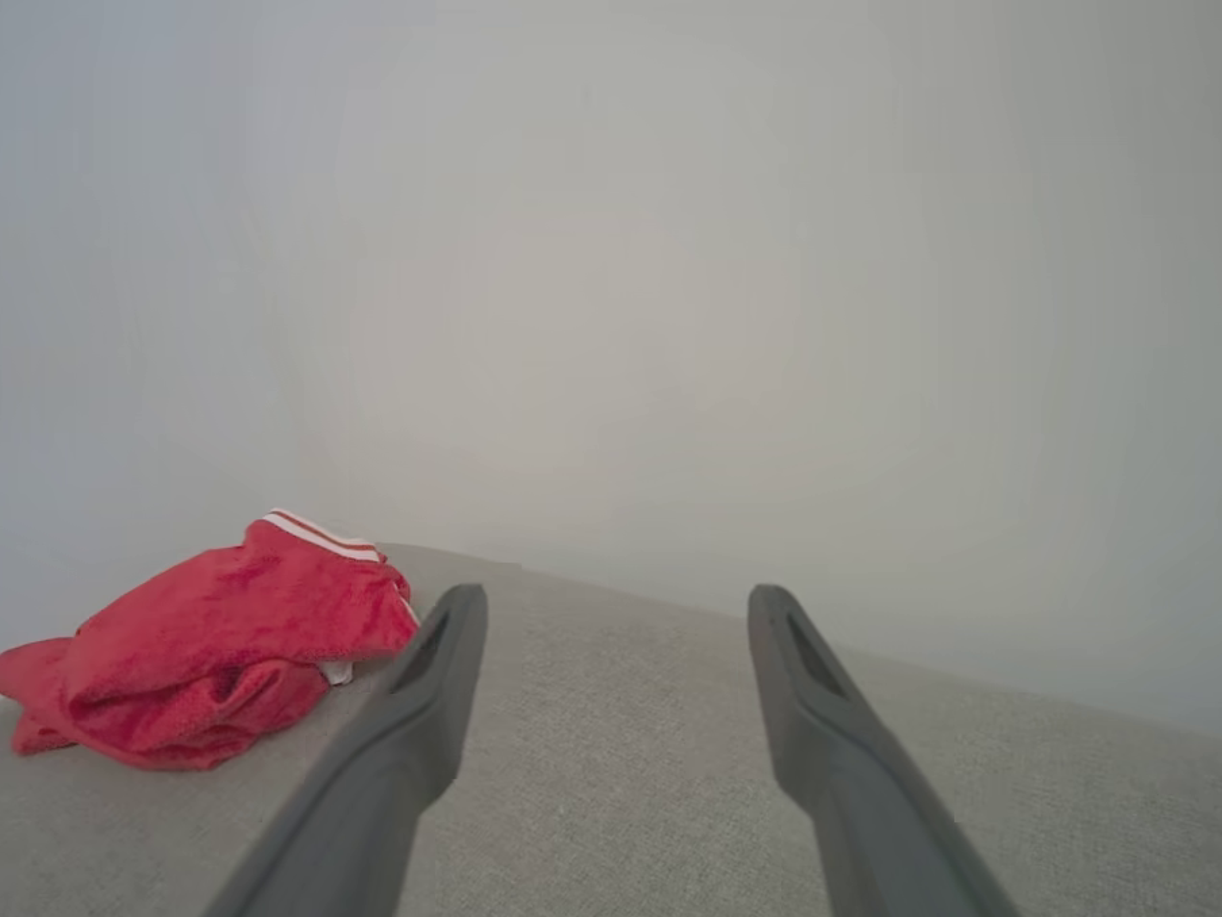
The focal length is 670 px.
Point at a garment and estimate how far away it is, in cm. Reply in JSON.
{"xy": [184, 674], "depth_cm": 32.4}
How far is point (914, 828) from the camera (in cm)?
6.6
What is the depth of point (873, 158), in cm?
40.9
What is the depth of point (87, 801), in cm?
31.8
